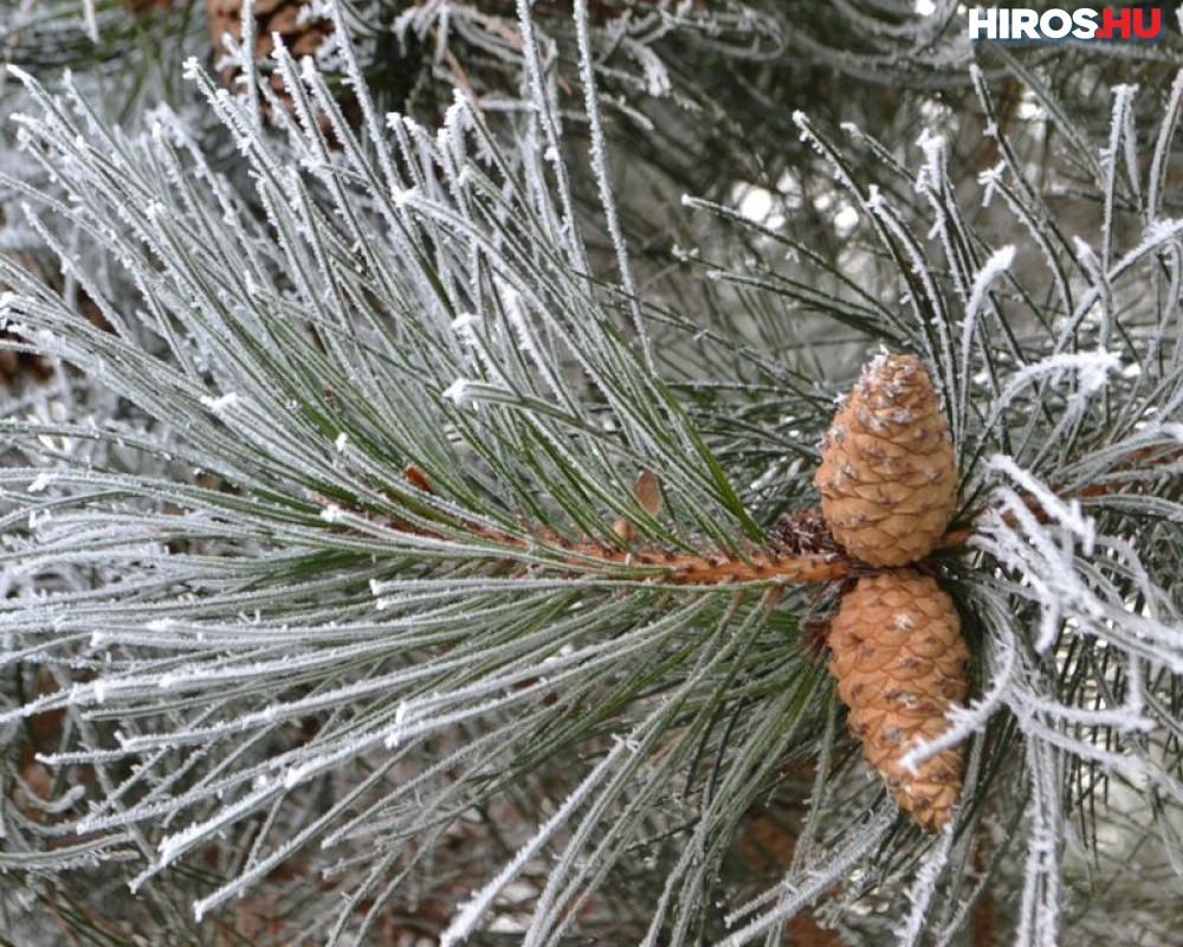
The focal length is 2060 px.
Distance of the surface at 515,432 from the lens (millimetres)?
498
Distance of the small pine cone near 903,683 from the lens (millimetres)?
473
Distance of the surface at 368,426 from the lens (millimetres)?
520
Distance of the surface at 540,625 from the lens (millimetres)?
500
